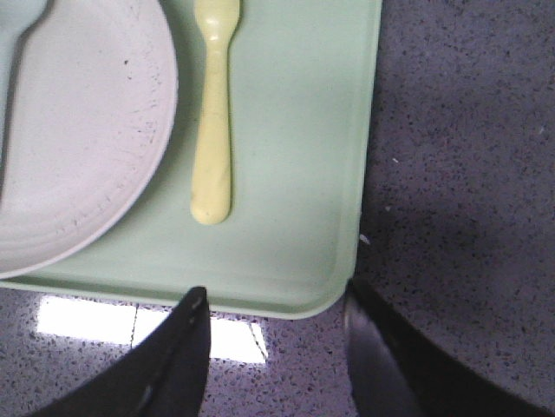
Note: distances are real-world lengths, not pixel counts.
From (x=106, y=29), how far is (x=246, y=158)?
10.8 centimetres

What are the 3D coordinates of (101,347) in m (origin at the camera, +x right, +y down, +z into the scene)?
(-0.095, 0.082, 0.237)

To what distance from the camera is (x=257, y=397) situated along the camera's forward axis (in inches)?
9.26

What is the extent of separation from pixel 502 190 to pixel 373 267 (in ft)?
0.280

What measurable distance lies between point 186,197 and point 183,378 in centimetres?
16.7

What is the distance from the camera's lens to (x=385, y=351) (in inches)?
3.16

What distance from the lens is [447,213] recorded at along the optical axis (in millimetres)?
243

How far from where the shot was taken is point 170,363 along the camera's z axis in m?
0.076

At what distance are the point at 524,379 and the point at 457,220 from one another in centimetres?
9.3

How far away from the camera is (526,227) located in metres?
0.242

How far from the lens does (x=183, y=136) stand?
9.69 inches

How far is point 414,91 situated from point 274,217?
10.9cm

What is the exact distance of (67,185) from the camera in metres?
0.237

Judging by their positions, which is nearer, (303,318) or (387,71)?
(303,318)

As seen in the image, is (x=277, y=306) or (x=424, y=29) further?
(x=424, y=29)

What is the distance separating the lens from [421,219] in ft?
0.796

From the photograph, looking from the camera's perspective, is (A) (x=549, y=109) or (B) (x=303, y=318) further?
(A) (x=549, y=109)

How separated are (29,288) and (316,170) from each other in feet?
0.541

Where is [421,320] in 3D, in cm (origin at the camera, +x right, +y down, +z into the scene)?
(8.1, 6.7, 23.8)

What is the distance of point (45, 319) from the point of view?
0.782ft

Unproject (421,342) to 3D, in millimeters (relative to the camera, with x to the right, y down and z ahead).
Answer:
(28, 27, 82)
